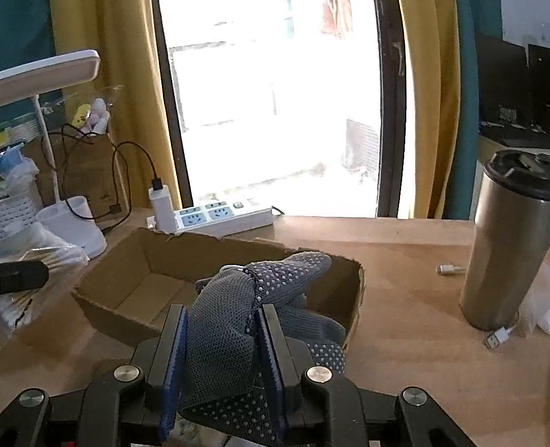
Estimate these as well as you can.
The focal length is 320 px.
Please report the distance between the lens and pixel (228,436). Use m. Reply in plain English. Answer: The z-distance from the camera to pixel (228,436) is 0.20 m.
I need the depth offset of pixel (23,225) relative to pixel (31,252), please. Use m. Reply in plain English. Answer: The depth of pixel (23,225) exceeds that of pixel (31,252) by 0.21 m.
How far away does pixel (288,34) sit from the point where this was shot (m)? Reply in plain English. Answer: The distance from the camera to pixel (288,34) comes out to 1.35 m.
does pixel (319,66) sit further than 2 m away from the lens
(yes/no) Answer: No.
